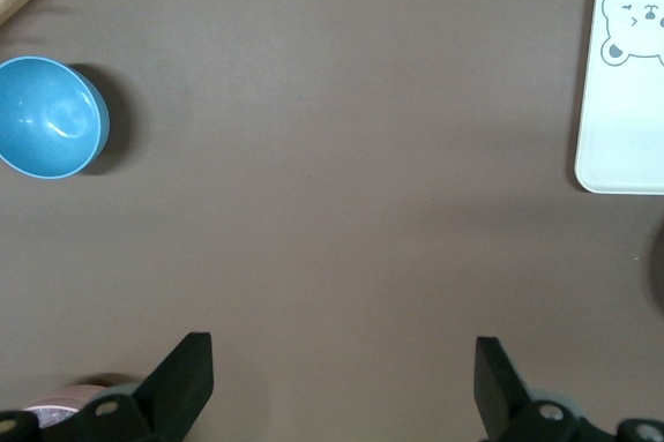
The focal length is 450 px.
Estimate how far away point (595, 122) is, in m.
0.541
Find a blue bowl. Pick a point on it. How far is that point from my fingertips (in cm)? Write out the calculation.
Where the fingertips would meet: pixel (345, 361), depth ≈ 16.4 cm
Blue bowl: pixel (47, 117), depth ≈ 52.1 cm
Forward = object depth − fingertip depth = 52.1 − 16.4 = 35.7 cm
Right of the fingertips ≈ -37.2 cm
Down from the fingertips ≈ -15.0 cm
Total distance = √(forward² + right² + down²) = √(35.7² + (-37.2)² + (-15.0)²) = 53.7 cm
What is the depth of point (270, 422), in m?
0.621
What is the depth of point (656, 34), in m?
0.521
